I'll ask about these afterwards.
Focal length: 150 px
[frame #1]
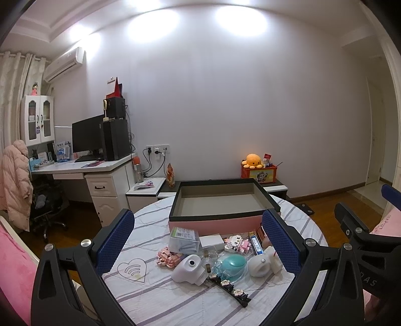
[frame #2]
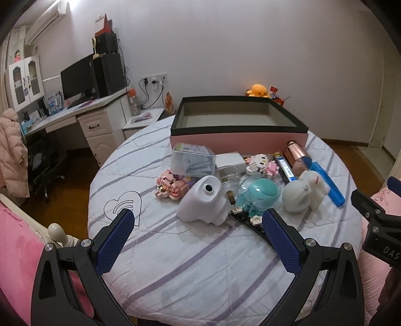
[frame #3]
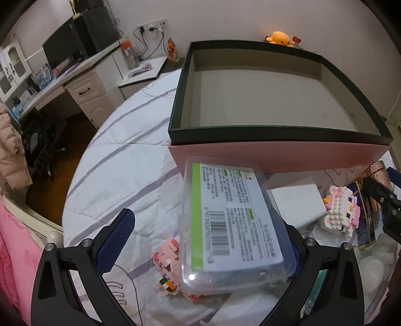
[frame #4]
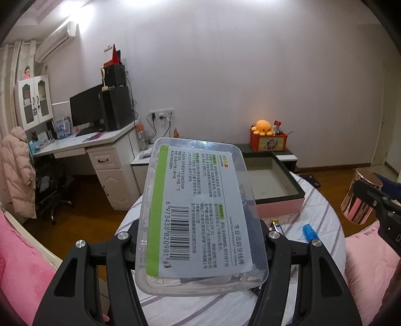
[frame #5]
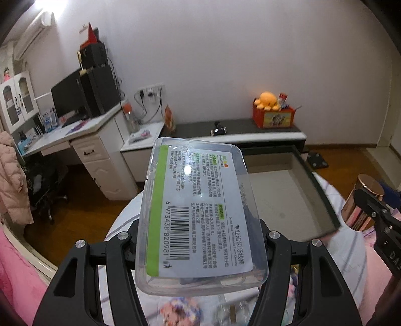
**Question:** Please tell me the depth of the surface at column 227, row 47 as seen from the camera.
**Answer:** approximately 0.9 m

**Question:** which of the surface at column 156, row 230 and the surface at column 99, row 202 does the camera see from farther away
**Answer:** the surface at column 99, row 202

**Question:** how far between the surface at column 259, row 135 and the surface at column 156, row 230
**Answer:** approximately 1.1 m

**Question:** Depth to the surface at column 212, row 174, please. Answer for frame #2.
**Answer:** approximately 0.2 m

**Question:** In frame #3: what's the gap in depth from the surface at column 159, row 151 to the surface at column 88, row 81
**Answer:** approximately 0.5 m

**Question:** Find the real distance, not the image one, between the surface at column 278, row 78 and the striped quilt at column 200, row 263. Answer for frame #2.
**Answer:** approximately 1.6 m

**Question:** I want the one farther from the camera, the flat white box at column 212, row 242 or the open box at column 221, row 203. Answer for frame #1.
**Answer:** the open box

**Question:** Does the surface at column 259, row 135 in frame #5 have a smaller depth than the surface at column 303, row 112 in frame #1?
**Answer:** yes

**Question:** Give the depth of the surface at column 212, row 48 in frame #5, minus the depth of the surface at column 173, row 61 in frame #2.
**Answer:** -0.2 m

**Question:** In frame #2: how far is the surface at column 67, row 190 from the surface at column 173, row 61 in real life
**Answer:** approximately 1.7 m

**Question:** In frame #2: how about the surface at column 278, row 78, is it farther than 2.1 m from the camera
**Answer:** no

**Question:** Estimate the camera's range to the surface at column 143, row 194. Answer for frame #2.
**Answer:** approximately 0.2 m

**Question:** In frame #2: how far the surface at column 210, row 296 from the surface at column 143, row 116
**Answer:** approximately 1.3 m

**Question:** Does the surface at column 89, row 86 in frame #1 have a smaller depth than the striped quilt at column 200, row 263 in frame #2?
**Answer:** no

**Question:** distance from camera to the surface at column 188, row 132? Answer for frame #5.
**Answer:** approximately 1.2 m

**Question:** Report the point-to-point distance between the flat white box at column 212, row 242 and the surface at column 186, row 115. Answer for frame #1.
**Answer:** approximately 1.3 m

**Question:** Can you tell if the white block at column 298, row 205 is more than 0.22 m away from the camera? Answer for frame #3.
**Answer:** no

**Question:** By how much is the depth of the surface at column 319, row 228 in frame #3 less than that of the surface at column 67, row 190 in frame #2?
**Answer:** 1.1 m

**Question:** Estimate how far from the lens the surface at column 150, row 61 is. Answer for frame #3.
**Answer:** approximately 1.0 m

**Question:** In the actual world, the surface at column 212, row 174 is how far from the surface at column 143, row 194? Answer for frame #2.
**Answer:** approximately 0.1 m

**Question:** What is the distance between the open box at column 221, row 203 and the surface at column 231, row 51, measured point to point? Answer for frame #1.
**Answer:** approximately 1.5 m

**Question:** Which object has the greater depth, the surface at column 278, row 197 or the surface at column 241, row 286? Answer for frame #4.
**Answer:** the surface at column 278, row 197

